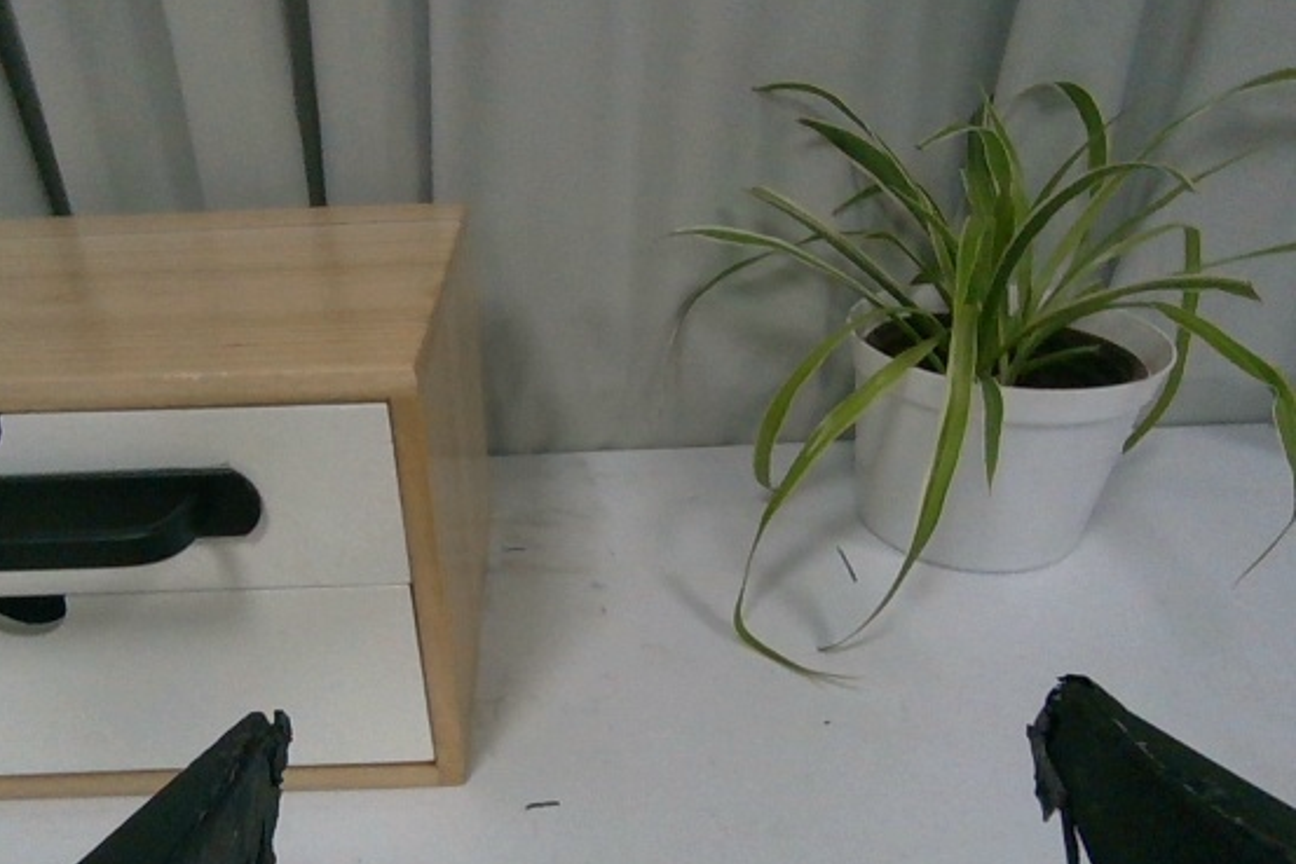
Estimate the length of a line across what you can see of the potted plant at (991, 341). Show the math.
Real span ≈ 29.2 cm
Edges: (985, 98), (998, 568)
Apparent span = sqrt((998 - 985)^2 + (568 - 98)^2) = 470 px
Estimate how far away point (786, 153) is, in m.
0.599
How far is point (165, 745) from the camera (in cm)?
42.0
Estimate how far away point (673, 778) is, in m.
0.440
